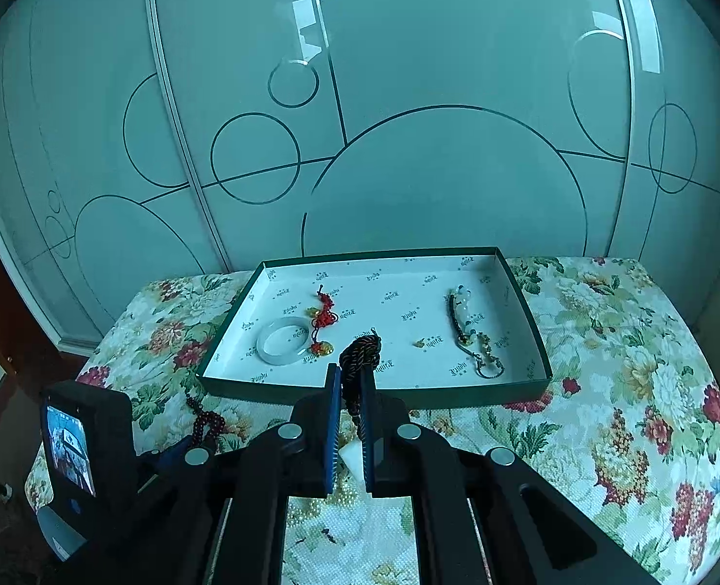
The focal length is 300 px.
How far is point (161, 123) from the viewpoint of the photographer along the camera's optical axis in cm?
35.9

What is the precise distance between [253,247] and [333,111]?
0.886ft

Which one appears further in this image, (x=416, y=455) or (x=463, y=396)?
(x=463, y=396)

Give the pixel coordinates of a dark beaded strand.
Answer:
(453, 313)

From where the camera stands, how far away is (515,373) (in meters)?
0.254

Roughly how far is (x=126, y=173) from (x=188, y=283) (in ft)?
0.875

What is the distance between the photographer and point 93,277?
23.70 inches

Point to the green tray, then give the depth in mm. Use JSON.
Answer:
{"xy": [431, 396], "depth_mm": 229}

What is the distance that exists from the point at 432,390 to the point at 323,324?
0.532 feet

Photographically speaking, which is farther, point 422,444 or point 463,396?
point 463,396

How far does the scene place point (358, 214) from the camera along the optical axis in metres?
0.447

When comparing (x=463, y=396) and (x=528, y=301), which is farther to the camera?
(x=528, y=301)

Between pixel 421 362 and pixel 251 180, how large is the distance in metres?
0.364

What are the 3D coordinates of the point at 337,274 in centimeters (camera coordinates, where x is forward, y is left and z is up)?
(42.0, 3.1, 2.5)

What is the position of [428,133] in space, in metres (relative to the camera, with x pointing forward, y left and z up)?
(0.360, -0.094, 0.216)

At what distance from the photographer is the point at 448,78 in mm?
307

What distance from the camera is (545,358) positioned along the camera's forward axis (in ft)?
0.733

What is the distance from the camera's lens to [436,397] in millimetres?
229

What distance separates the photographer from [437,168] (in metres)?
0.389
